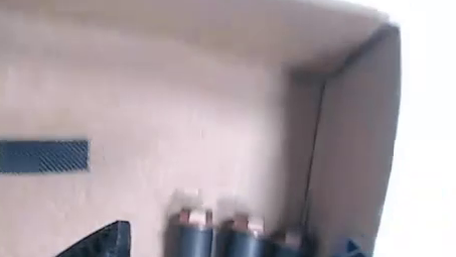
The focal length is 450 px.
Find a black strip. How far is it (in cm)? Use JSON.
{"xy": [41, 155], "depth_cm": 24.4}
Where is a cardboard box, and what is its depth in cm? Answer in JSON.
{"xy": [133, 51], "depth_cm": 25.1}
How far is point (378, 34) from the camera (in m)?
0.20
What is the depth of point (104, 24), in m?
0.25
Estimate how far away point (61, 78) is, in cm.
24.9
